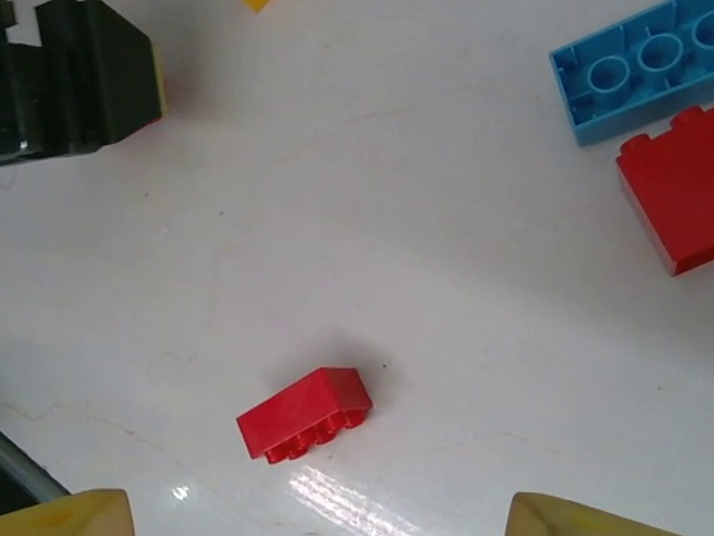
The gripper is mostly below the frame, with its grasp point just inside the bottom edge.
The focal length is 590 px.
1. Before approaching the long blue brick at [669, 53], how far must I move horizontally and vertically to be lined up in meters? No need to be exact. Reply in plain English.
To line the gripper up with the long blue brick at [669, 53], it should move 0.12m right and 0.06m up.
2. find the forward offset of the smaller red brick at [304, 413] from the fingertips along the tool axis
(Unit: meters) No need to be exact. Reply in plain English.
Looking down the gripper's axis, the fingertips are behind the smaller red brick at [304, 413] by 0.12m.
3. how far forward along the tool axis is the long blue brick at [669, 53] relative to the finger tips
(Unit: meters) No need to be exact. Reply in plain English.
To be level with the long blue brick at [669, 53], the gripper must still advance 0.15m.
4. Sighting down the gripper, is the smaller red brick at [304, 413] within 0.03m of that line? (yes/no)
no
